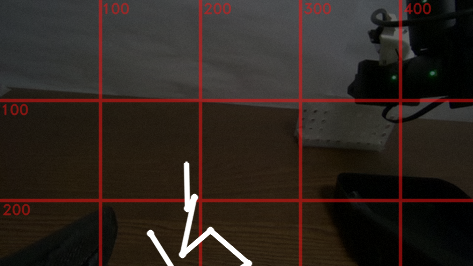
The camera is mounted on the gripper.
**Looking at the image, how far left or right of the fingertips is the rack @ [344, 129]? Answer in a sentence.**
In the left-right direction, the rack @ [344, 129] is displaced from the claw by 21.0 centimetres right.

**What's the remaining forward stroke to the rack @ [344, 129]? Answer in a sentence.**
Moving straight along its axis, the tool tip reaches the level of the rack @ [344, 129] after 35.9 centimetres.

